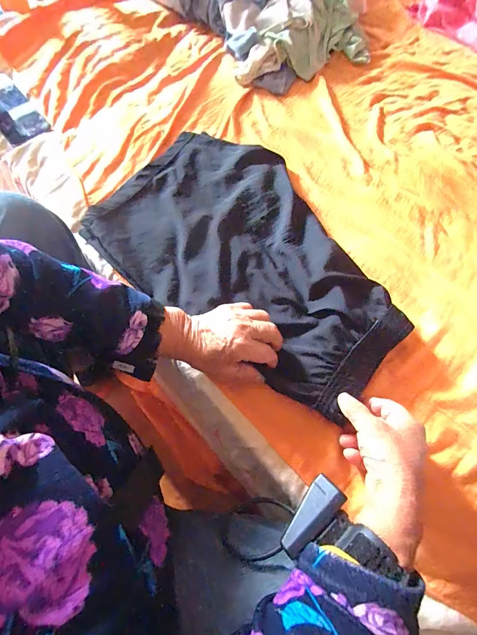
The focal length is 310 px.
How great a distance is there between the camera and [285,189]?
49.0 cm

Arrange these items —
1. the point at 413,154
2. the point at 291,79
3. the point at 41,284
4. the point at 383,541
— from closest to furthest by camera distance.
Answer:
1. the point at 383,541
2. the point at 41,284
3. the point at 413,154
4. the point at 291,79

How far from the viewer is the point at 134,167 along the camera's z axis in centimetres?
52.2

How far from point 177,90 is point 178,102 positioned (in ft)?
0.16

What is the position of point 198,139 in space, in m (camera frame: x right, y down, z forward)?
(-0.068, -0.304, 0.530)

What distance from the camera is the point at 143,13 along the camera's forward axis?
69.0 centimetres

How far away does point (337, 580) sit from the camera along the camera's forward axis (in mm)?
216

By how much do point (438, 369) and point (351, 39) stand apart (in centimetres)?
73.4

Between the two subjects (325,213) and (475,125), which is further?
(475,125)

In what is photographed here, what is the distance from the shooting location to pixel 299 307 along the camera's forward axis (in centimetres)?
42.0

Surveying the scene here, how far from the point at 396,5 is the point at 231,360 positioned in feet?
3.51

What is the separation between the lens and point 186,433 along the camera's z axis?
610 millimetres

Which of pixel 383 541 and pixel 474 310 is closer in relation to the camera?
pixel 383 541

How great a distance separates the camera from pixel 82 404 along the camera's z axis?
28.6cm

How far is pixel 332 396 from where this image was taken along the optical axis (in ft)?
1.17

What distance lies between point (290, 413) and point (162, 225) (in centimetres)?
32.5

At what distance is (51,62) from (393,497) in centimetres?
88.1

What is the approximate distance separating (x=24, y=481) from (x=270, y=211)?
432 mm

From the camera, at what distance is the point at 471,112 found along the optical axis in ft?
2.04

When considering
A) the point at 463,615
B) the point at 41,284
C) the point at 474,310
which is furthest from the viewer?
the point at 474,310

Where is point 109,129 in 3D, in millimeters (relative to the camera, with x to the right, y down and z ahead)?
(-232, -338, 557)

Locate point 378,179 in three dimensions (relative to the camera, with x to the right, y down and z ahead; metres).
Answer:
(0.240, -0.236, 0.531)

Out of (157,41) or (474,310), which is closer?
(474,310)
